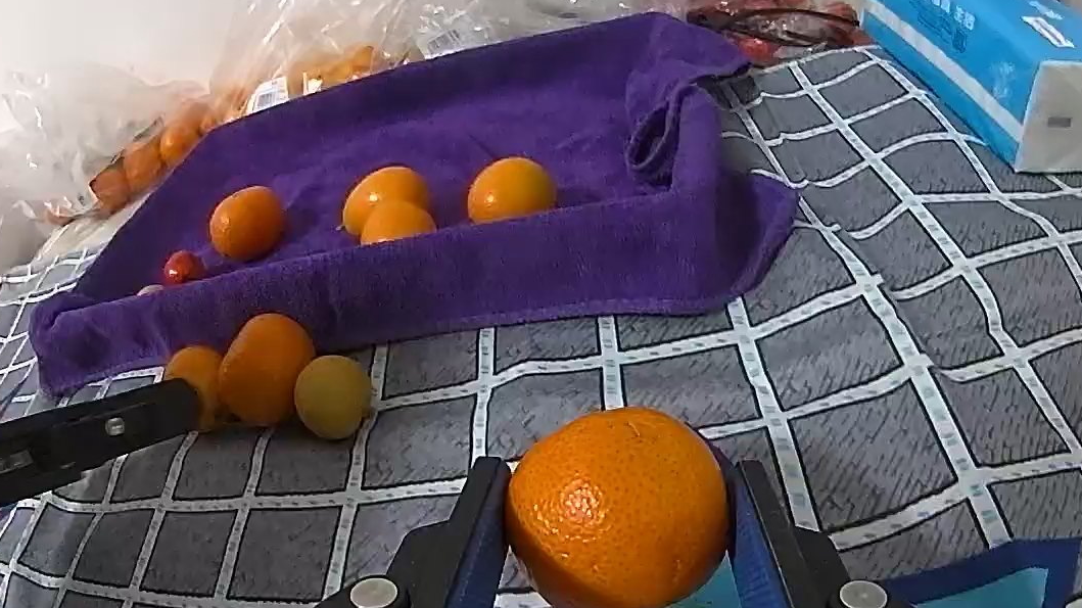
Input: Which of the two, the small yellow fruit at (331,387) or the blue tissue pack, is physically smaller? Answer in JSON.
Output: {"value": "small yellow fruit"}
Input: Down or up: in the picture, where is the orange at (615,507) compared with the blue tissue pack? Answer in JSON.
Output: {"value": "down"}
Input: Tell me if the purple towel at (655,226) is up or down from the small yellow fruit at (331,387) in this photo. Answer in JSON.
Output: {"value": "up"}
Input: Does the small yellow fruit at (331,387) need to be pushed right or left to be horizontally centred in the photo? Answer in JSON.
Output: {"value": "right"}
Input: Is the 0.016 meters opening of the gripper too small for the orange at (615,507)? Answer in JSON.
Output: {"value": true}
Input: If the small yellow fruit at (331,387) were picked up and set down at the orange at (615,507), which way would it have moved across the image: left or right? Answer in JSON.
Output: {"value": "right"}
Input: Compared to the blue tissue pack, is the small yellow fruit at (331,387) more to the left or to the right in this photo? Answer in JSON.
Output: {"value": "left"}
